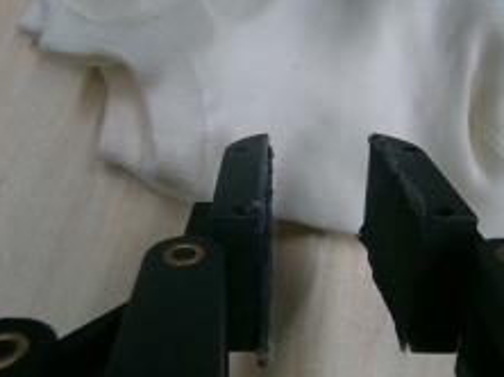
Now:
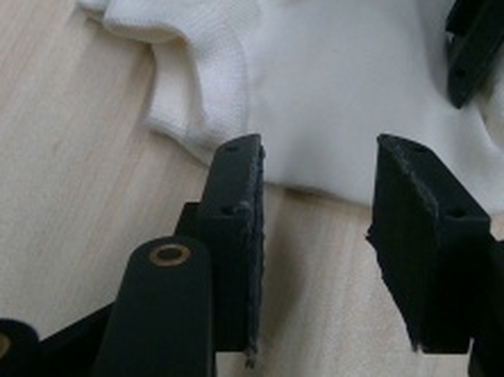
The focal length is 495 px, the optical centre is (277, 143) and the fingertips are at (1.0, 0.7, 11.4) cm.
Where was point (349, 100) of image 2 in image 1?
[313, 121]
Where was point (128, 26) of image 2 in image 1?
[65, 52]
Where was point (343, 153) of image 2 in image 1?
[310, 180]
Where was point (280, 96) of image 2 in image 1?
[238, 120]
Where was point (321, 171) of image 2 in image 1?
[288, 201]
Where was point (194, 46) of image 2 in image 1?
[139, 73]
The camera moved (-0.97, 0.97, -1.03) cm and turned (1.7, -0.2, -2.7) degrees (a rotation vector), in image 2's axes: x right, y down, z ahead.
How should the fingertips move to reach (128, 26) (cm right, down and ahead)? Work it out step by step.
Same point in image 1: (65, 52)
Lens distortion: small
With the camera's turn undone = (65, 52) rotated by (-1.7, 0.2, 2.7) degrees = (72, 57)
Shift in x = 72 - 128 = -56 px
Pixels from centre = 72 - 277 = -205 px
Depth = (focal length * move right - pixels from centre * move ahead) / shift = (495 * (-0.97) - (-205) * (-1.03)) / (-56) = (-480.15 - 211.15) / (-56) = -691.3 / (-56) = 12.3 cm
Right of the camera = (x - centre x) * depth / focal length = (128 - 277) * 12.3 / 495 = -3.7 cm
Down from the camera = (y - centre y) * depth / focal length = (26 - 143) * 12.3 / 495 = -2.9 cm
From the fingertips = (right, down, depth) - fingertips = (-3.7, -2.9, 12.3) - (1.0, 0.7, 11.4) = (-4.7, -3.6, 0.9) cm
Between the fingers? no
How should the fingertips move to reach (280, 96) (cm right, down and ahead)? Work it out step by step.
Same point in image 1: (238, 120)
Lens distortion: small
With the camera's turn undone = (238, 120) rotated by (-1.7, 0.2, 2.7) degrees = (241, 133)
Shift in x = 241 - 280 = -39 px
Pixels from centre = 241 - 277 = -36 px
Depth = (focal length * move right - pixels from centre * move ahead) / shift = (495 * (-0.97) - (-36) * (-1.03)) / (-39) = (-480.15 - 37.08) / (-39) = -517.23 / (-39) = 13.3 cm
Right of the camera = (x - centre x) * depth / focal length = (280 - 277) * 13.3 / 495 = 0.1 cm
Down from the camera = (y - centre y) * depth / focal length = (96 - 143) * 13.3 / 495 = -1.3 cm
From the fingertips = (right, down, depth) - fingertips = (0.1, -1.3, 13.3) - (1.0, 0.7, 11.4) = (-0.9, -2.0, 1.9) cm
Between the fingers? no
